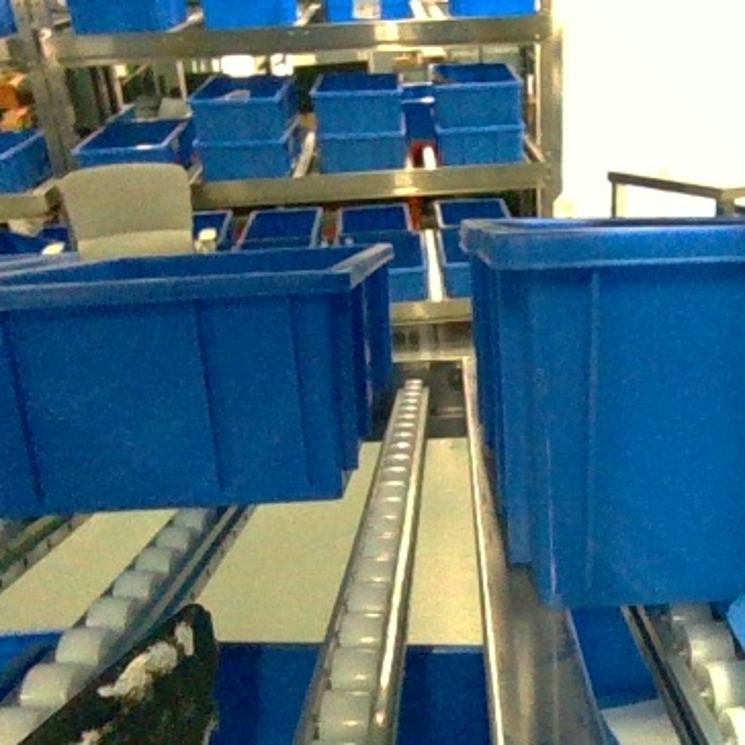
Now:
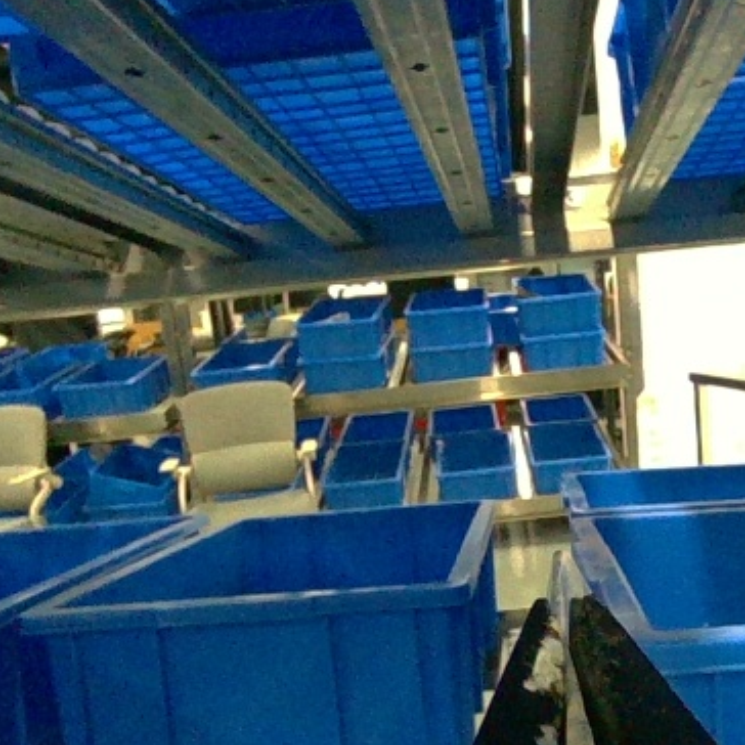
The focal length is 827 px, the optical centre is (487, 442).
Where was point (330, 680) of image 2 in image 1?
[199, 373]
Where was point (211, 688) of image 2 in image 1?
[68, 381]
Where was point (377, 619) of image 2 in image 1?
[249, 306]
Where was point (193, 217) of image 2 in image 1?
out of view
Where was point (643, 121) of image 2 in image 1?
out of view
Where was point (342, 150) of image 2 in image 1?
out of view
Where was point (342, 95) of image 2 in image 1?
out of view
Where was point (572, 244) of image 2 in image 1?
out of view
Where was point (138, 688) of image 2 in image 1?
out of view
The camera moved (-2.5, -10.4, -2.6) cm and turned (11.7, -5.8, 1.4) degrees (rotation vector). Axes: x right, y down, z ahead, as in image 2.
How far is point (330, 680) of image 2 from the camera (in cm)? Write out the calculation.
Match in image 1: (199, 373)
Lens distortion: small
With the camera's turn undone = (199, 373) rotated by (-11.7, 5.8, -1.4) degrees = (290, 548)
Shift in y = 548 - 680 = -132 px
Pixels from centre = 548 - 442 = 106 px
Depth = (focal length * move down - pixels from centre * move ahead) / shift = (827 * (-10.4) - 106 * (-2.6)) / (-132) = (-8600.8 - (-275.6)) / (-132) = -8325.2 / (-132) = 63.1 cm
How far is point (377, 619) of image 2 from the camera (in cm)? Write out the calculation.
Match in image 1: (249, 306)
Lens distortion: small
With the camera's turn undone = (249, 306) rotated by (-11.7, 5.8, -1.4) degrees = (339, 482)
Shift in y = 482 - 619 = -137 px
Pixels from centre = 482 - 442 = 40 px
Depth = (focal length * move down - pixels from centre * move ahead) / shift = (827 * (-10.4) - 40 * (-2.6)) / (-137) = (-8600.8 - (-104)) / (-137) = -8496.8 / (-137) = 62.0 cm
